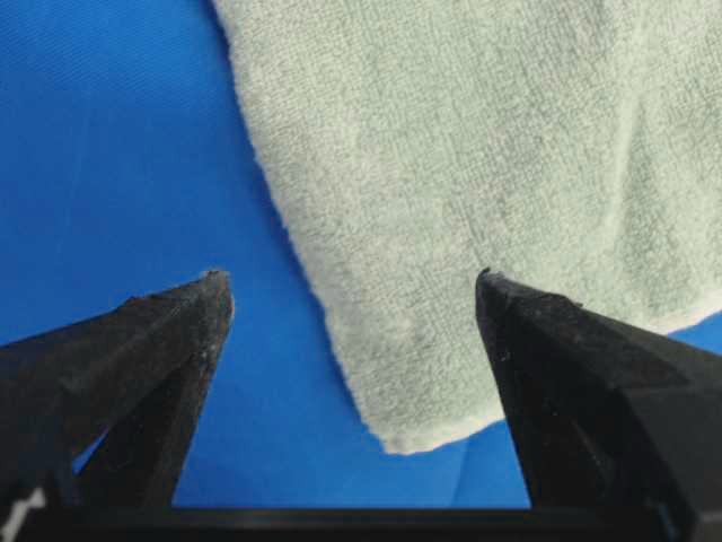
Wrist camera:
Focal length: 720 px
depth from camera for the point at x=271, y=401
Around 27.4 centimeters.
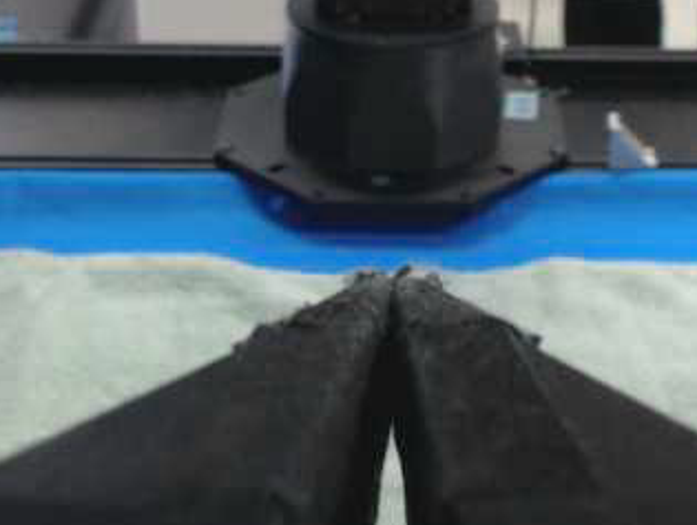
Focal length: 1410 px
depth from camera for the point at x=162, y=74
Around 64.4 centimeters.
